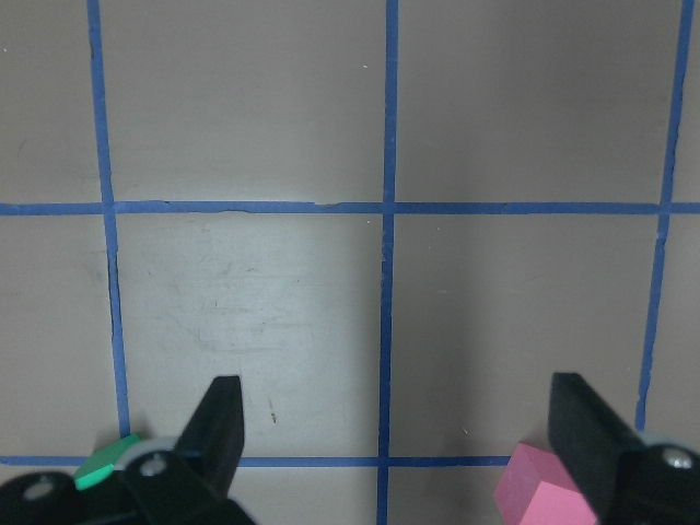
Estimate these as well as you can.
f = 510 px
Query: Now find how far pixel (93,189) is from pixel (584,453). Measure in millimeters.
Result: 431 mm
Query: How far is pixel (477,165) from where the picture was taken in millimeters?
Result: 434 mm
Query: Could you estimate how far pixel (421,415) is from the camera in millimeters?
Result: 474 mm
